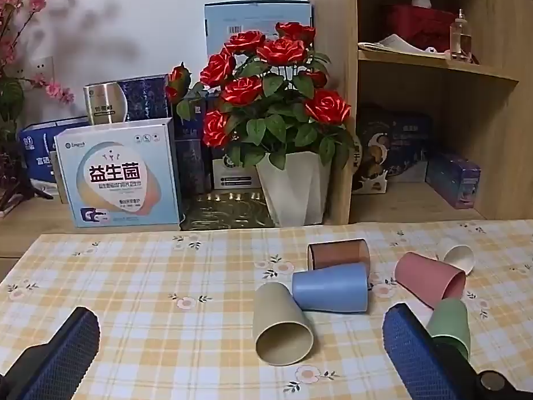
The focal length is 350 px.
Horizontal centring requires the blue-and-white box at pixel (118,173) to move toward the right.
Which way the beige cup at pixel (284,336) moves to reach the green cup at pixel (449,328), left or right in the image: right.
For the blue-and-white box at pixel (118,173) to get to the red cup at pixel (430,279), it must be dragged across the image to the right.
toward the green cup at pixel (449,328), the camera-relative depth direction for the blue-and-white box at pixel (118,173): closer
Which way the blue cup at pixel (338,287) moves to reach the blue-and-white box at pixel (118,173), left or right in the image: left.
the blue-and-white box at pixel (118,173) is the destination; in depth from the camera, the beige cup at pixel (284,336) goes farther
the on-screen vertical direction for getting the red cup at pixel (430,279) to the blue-and-white box at pixel (118,173) is up
Toward the beige cup at pixel (284,336), the blue-and-white box at pixel (118,173) must move in the image in this vertical direction: down.
